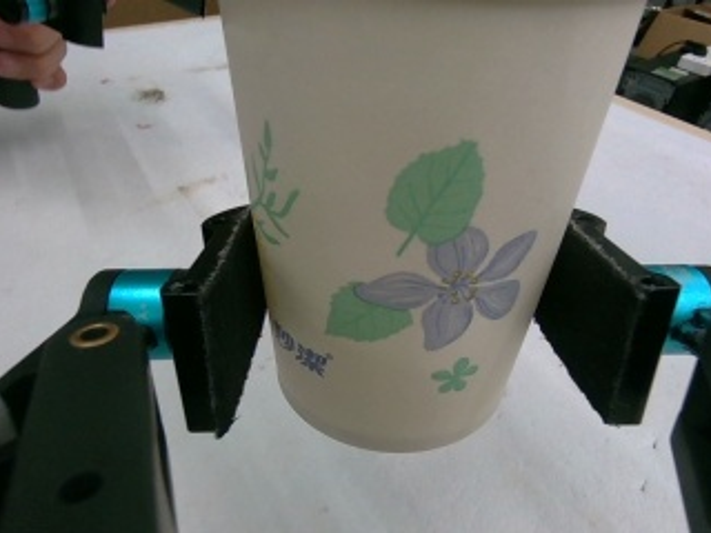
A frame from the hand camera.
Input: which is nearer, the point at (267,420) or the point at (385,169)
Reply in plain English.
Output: Of the point at (267,420) and the point at (385,169), the lower depth value goes to the point at (385,169).
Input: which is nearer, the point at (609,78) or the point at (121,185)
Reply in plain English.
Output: Of the point at (609,78) and the point at (121,185), the lower depth value goes to the point at (609,78).
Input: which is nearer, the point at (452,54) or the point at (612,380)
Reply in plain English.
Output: Of the point at (452,54) and the point at (612,380), the lower depth value goes to the point at (452,54).
